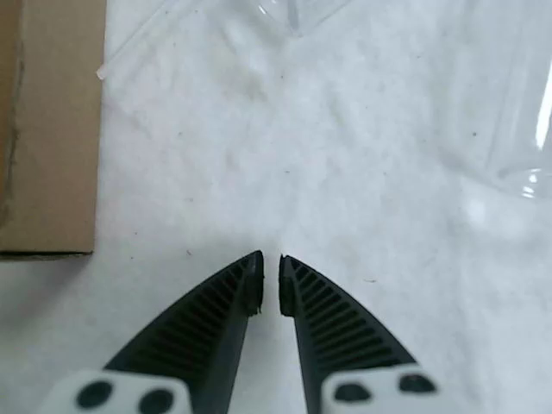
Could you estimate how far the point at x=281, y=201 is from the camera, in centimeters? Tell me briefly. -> Close to 14.5 centimeters.
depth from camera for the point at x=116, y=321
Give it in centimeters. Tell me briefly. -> Roughly 13.9 centimeters.
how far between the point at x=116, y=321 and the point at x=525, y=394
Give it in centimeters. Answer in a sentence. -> They're about 14.9 centimeters apart.
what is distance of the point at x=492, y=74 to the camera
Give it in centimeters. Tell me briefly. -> 15.1 centimeters or so.
